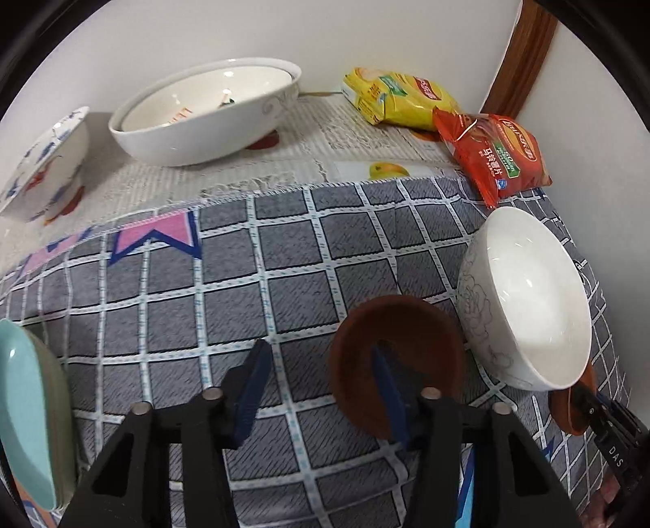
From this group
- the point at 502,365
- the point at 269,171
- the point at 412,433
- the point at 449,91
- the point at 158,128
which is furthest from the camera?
the point at 449,91

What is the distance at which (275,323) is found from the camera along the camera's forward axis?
5.50 inches

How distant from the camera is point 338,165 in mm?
197

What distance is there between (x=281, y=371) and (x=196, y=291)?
0.072m

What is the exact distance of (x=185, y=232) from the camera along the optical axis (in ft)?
0.512

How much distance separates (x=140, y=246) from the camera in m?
0.148

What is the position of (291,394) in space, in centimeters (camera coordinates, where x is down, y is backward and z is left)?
(6.0, -12.4, 1.6)

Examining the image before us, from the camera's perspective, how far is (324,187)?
0.182 m

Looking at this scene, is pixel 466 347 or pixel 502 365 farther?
pixel 466 347

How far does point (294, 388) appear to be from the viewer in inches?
4.95

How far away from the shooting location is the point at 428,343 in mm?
124

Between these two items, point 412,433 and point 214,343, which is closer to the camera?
point 412,433

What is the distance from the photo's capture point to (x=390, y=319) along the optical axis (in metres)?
0.127

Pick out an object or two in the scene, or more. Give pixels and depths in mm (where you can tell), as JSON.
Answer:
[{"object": "small brown bowl", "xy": [428, 344], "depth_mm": 124}, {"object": "blue-patterned bowl", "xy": [44, 162]}, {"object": "red chip bag", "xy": [493, 156], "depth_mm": 176}, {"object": "light green plate", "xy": [28, 410]}, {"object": "yellow snack bag", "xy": [396, 99], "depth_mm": 215}, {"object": "grey checked cloth", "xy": [284, 260], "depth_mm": 156}]

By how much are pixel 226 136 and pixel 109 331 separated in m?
0.165

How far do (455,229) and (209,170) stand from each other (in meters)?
0.218

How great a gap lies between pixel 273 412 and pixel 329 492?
5.4cm

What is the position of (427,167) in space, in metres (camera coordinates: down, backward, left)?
(-0.115, -0.216, -0.107)
